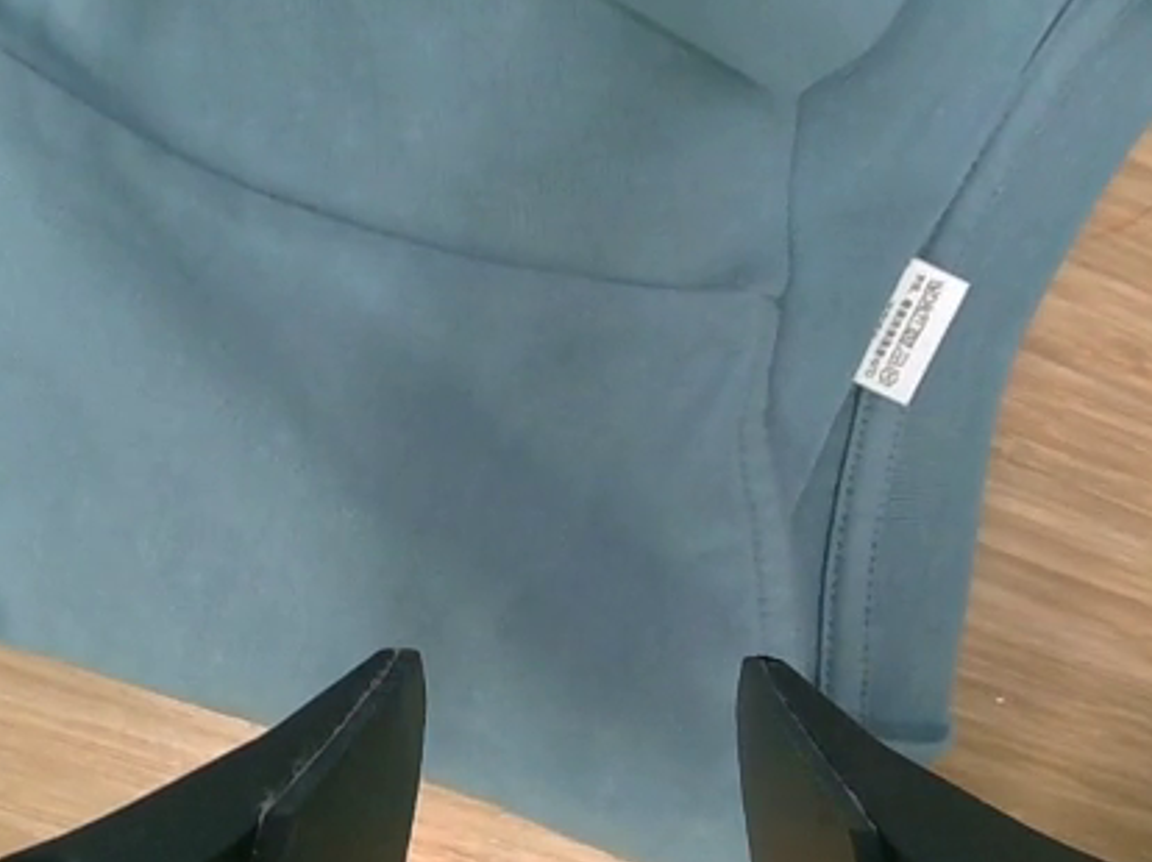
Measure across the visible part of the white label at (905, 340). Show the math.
Actual size ~ 2.5 cm
Endpoints: (880, 392), (941, 271)
Apparent size = sqrt((941 - 880)**2 + (392 - 271)**2) = 136 px
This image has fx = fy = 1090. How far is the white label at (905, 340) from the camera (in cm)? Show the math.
Distance = focal length * actual size / apparent size = 1090 * 2.5 / 136 = 20.0 cm
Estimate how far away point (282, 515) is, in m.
0.21
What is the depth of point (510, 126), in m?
0.20
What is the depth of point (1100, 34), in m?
0.20
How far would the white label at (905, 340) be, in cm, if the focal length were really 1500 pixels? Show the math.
Distance = focal length * actual size / apparent size = 1500 * 2.5 / 136 = 27.6 cm
